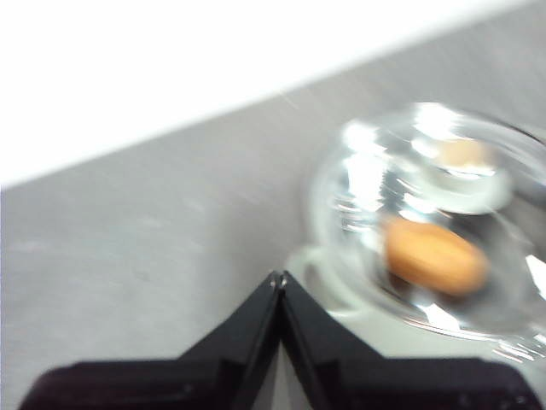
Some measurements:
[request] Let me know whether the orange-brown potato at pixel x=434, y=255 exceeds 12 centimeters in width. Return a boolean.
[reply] False
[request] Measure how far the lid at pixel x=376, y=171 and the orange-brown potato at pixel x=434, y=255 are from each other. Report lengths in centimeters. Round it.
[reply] ~10 centimeters
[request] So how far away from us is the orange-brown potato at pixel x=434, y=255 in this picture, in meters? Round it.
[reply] ~0.35 meters
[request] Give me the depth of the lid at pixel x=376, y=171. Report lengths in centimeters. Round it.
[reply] ~40 centimeters
